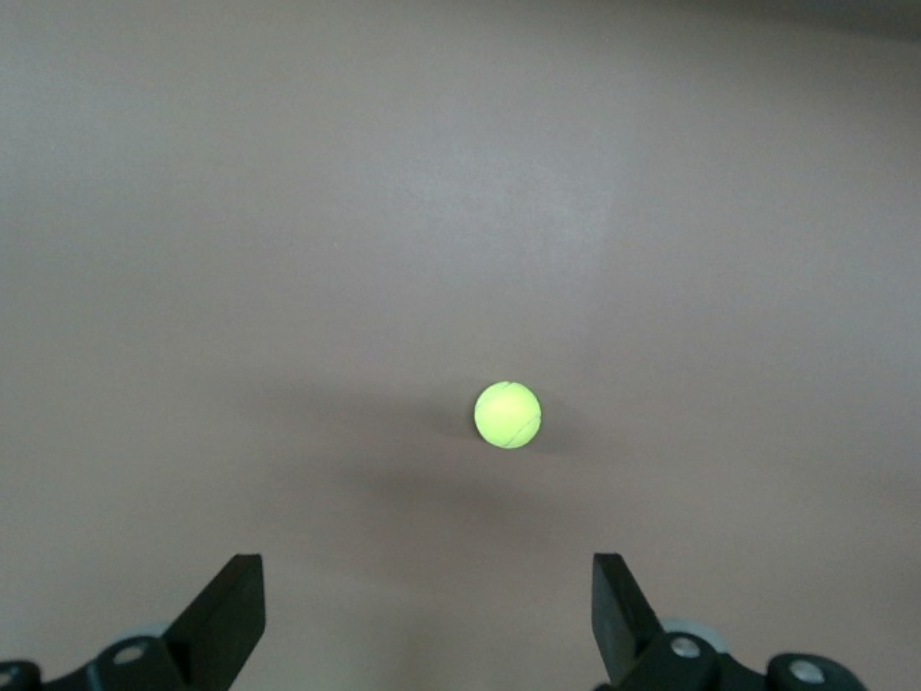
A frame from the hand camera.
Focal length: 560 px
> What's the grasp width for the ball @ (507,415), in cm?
6.6 cm
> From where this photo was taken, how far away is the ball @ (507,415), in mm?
536 mm
